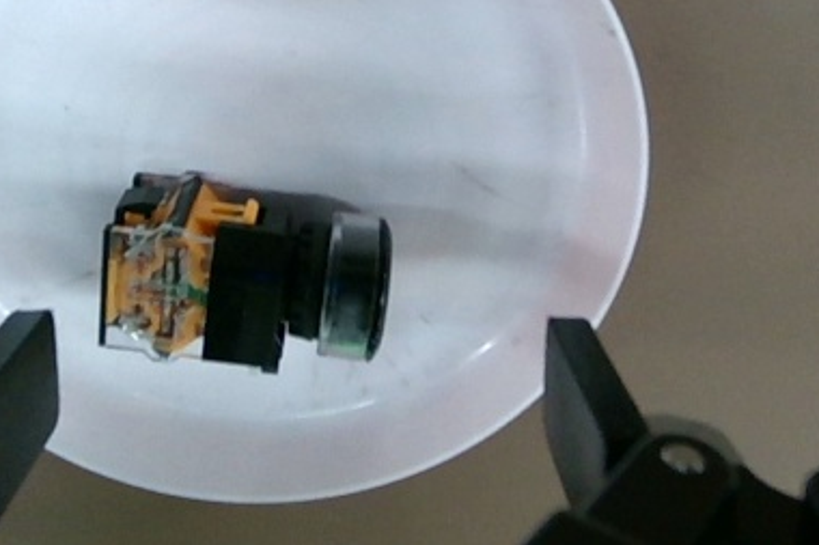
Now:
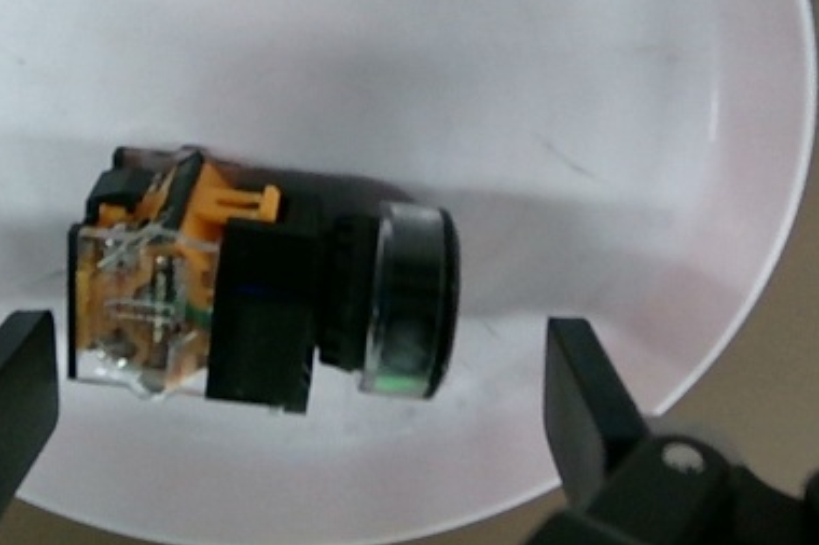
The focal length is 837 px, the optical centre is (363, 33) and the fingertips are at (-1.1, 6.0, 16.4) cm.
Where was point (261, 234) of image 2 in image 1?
[244, 232]
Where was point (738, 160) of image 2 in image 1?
[601, 181]
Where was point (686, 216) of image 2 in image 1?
[566, 223]
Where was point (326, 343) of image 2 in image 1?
[292, 315]
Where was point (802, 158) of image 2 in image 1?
[642, 181]
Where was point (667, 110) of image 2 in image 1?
[549, 143]
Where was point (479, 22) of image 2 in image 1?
[406, 76]
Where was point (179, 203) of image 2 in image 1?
[184, 211]
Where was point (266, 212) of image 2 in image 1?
[248, 217]
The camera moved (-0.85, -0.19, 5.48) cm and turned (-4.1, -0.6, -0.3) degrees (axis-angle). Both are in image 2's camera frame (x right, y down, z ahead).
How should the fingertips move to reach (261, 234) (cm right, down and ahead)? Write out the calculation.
In image 1: (244, 232)
Lens distortion: small
Corrected for the turn = (244, 232) rotated by (4.1, 0.6, 0.3) degrees = (254, 169)
Shift in y = 169 - 234 = -65 px
Pixels from centre = 169 - 33 = 136 px
Depth = (focal length * move down - pixels from centre * move ahead) / shift = (837 * (-0.19) - 136 * 5.48) / (-65) = (-159.03 - 745.28) / (-65) = -904.31 / (-65) = 13.9 cm
Right of the camera = (x - centre x) * depth / focal length = (261 - 363) * 13.9 / 837 = -1.7 cm
Down from the camera = (y - centre y) * depth / focal length = (234 - 33) * 13.9 / 837 = 3.3 cm
From the fingertips = (right, down, depth) - fingertips = (-1.7, 3.3, 13.9) - (-1.1, 6.0, 16.4) = (-0.6, -2.7, -2.5) cm
Would the fingertips close on that exact spot? no
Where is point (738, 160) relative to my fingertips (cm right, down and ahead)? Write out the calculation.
In image 1: (601, 181)
Lens distortion: small
Corrected for the turn = (601, 181) rotated by (4.1, 0.6, 0.3) degrees = (607, 122)
Shift in x = 607 - 738 = -131 px
Pixels from centre = 607 - 363 = 244 px
Depth = (focal length * move right - pixels from centre * move ahead) / shift = (837 * (-0.85) - 244 * 5.48) / (-131) = (-711.45 - 1337.12) / (-131) = -2048.57 / (-131) = 15.6 cm
Right of the camera = (x - centre x) * depth / focal length = (738 - 363) * 15.6 / 837 = 7.0 cm
Down from the camera = (y - centre y) * depth / focal length = (160 - 33) * 15.6 / 837 = 2.4 cm
From the fingertips = (right, down, depth) - fingertips = (7.0, 2.4, 15.6) - (-1.1, 6.0, 16.4) = (8.1, -3.6, -0.8) cm
Would the fingertips close on that exact spot? no
